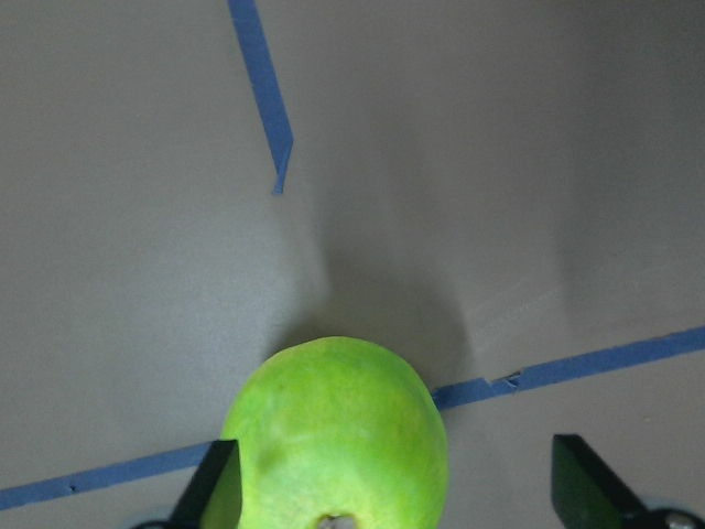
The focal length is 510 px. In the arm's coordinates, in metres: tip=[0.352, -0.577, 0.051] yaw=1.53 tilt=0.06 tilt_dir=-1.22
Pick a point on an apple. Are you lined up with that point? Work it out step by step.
Apple: pixel (337, 435)
Going straight down, the gripper lands at: (392, 448)
Offset right in the picture: about -0.016 m
Offset up in the picture: about 0.008 m
Picture right, in the arm's axes = (cos(yaw), sin(yaw)) = (cos(1.53), sin(1.53)) = (0.041, 0.999)
Picture up, in the arm's axes = (-sin(yaw), cos(yaw)) = (-0.999, 0.041)
Move = offset right * picture right + offset up * picture up = -0.016 * (0.041, 0.999) + 0.008 * (-0.999, 0.041) = (-0.009, -0.016) m
Goal = tip + move = (0.352, -0.577) + (-0.009, -0.016) = (0.343, -0.593) m
Length of the move = sqrt((-0.009)^2 + (-0.016)^2) = 0.018 m
Lined up (within 0.02 m)? 0.018 < 0.02, so yes
